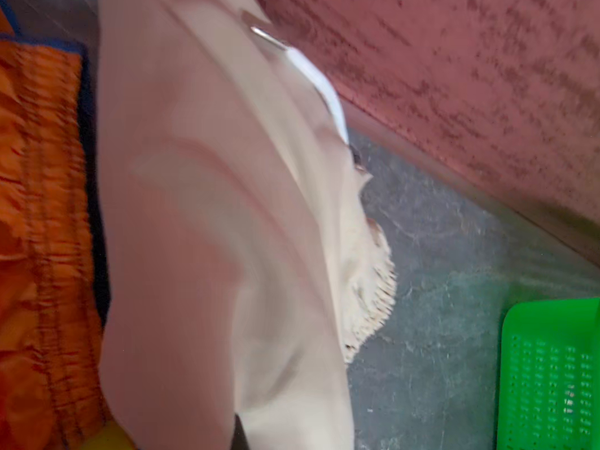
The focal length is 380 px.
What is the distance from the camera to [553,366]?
424 mm

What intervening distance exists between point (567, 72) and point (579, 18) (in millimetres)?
48

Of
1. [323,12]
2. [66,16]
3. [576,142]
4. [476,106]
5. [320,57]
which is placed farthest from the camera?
[576,142]

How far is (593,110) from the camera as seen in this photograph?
0.33 metres

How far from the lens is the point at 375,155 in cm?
36.4

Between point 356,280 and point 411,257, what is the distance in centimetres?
12.7

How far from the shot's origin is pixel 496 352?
47.7 cm

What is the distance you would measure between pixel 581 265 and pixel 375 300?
0.43 m

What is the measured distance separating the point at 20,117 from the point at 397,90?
0.942 ft

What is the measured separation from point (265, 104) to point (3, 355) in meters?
0.15

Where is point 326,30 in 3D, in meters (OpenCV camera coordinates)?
(0.016, -0.131, 0.285)

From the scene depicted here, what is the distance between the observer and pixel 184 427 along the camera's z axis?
8.1 cm

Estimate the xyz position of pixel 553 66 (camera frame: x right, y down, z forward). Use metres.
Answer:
(0.157, -0.095, 0.289)

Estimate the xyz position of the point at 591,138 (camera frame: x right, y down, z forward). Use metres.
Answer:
(0.220, -0.064, 0.360)

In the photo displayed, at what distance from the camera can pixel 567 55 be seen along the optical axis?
0.28 meters

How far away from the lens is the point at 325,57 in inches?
12.37

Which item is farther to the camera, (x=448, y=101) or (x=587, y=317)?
(x=587, y=317)

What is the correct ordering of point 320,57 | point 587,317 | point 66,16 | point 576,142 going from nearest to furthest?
1. point 66,16
2. point 320,57
3. point 576,142
4. point 587,317

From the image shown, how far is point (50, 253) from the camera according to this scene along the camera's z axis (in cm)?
14.7

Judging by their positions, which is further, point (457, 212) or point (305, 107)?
point (457, 212)

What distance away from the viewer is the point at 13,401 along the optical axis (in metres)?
0.14

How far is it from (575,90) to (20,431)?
1.248 feet

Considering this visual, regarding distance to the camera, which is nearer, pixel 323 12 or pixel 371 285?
pixel 323 12
